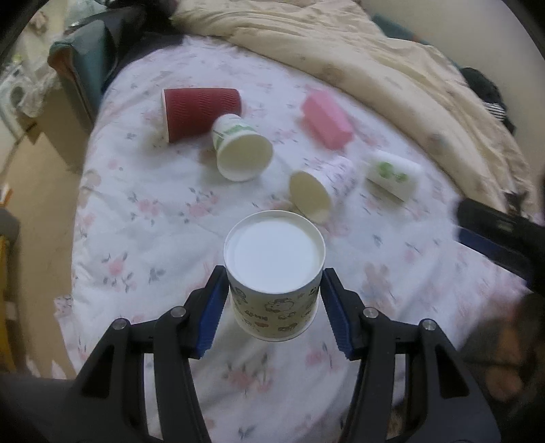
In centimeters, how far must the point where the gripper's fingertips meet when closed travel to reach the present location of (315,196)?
12.8

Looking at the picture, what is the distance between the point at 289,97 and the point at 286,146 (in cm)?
15.2

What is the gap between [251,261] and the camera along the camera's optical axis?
10.0 cm

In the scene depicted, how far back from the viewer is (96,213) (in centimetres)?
20.1

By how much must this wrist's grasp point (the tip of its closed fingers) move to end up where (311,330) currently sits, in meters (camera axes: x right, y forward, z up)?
(0.041, 0.072, -0.087)

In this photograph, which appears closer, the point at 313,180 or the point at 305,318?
the point at 305,318

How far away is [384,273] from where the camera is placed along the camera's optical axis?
244mm

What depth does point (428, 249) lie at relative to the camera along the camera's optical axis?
26.6cm

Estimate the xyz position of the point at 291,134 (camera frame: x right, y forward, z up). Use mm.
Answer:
(30, 334, 143)

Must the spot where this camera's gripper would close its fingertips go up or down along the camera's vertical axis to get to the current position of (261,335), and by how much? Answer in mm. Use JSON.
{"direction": "down", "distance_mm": 43}

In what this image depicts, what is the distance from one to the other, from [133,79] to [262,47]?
13.86 inches

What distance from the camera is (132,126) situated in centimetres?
27.6

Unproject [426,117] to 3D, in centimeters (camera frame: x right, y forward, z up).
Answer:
(33.2, 32.6, 22.1)

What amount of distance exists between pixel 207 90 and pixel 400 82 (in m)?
0.463

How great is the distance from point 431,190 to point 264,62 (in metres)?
0.499

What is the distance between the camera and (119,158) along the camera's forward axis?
245 millimetres

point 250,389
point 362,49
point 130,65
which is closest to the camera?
point 250,389

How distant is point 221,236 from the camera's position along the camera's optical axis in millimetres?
234

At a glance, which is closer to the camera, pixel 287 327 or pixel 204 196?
pixel 287 327

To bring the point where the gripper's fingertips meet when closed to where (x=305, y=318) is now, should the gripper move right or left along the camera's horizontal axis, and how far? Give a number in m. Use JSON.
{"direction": "right", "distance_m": 0.020}

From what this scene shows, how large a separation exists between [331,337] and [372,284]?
0.086m

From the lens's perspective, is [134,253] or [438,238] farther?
[438,238]

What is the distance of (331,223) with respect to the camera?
10.53 inches

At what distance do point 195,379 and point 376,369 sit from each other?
191 millimetres

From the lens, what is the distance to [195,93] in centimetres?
24.5

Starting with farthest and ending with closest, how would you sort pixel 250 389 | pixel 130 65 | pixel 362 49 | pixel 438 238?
pixel 362 49 → pixel 130 65 → pixel 438 238 → pixel 250 389

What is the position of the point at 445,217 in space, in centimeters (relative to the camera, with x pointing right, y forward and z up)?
(32.3, 29.6, 0.3)
